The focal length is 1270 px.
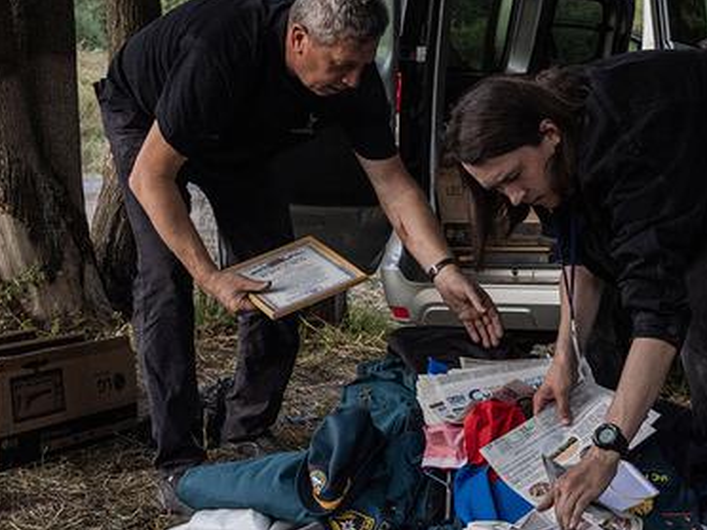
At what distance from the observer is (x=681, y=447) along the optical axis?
11.4 feet

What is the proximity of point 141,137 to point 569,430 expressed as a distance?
1850mm

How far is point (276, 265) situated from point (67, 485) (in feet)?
3.58

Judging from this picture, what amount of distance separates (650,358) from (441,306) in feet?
6.83

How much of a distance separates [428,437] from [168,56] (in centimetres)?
148

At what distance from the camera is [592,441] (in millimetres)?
2821

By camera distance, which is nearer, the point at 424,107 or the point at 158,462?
the point at 158,462

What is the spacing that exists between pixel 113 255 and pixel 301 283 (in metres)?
3.24

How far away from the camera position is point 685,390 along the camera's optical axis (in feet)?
17.0

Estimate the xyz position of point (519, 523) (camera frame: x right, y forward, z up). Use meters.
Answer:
(0.39, 3.01, -0.61)

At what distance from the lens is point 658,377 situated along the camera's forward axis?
2756 mm

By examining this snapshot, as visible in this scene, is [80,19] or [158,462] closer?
[158,462]

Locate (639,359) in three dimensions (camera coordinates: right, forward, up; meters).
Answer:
(0.63, 2.76, -0.21)

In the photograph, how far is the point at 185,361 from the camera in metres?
4.19

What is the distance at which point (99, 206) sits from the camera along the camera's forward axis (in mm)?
6730

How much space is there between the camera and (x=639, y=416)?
108 inches

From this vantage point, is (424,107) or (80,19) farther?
(80,19)

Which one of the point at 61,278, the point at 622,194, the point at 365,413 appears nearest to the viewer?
the point at 622,194

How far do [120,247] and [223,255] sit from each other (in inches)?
97.8

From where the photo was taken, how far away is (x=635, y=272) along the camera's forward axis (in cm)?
279

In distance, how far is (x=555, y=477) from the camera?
9.54 ft

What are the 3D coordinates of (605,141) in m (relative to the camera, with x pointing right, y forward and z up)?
(0.58, 2.87, 0.28)

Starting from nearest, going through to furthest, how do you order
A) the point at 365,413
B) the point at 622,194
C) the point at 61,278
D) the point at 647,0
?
the point at 622,194 < the point at 365,413 < the point at 647,0 < the point at 61,278
